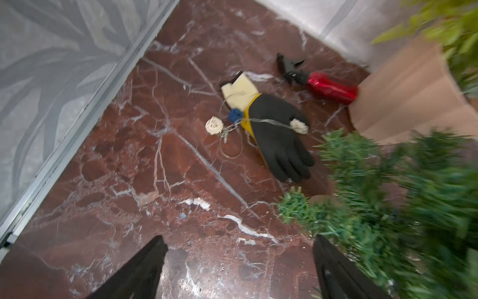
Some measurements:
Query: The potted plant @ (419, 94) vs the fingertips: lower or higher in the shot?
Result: Higher.
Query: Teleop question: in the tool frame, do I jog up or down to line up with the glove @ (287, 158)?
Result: Down.
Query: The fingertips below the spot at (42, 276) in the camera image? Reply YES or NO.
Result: NO.
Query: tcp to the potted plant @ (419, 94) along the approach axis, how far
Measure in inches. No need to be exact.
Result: About 8in.
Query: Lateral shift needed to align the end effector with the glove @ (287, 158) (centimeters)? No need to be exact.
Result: Right: 10cm.
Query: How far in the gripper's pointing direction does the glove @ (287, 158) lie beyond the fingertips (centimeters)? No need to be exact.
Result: About 23cm.
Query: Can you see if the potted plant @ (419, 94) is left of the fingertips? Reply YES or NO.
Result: NO.
